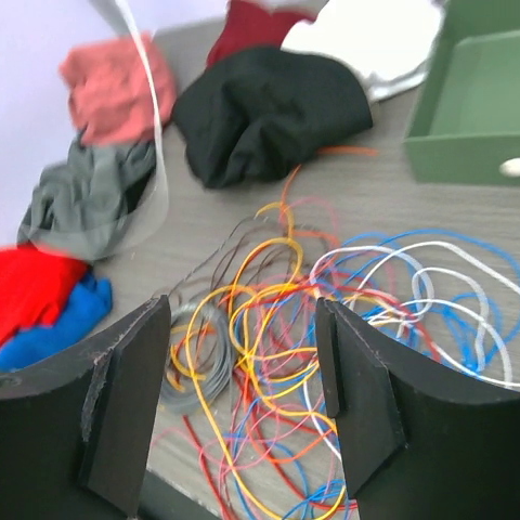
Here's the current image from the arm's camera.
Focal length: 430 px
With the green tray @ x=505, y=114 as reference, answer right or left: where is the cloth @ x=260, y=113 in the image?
left

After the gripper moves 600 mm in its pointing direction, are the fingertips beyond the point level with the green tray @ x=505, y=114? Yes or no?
yes

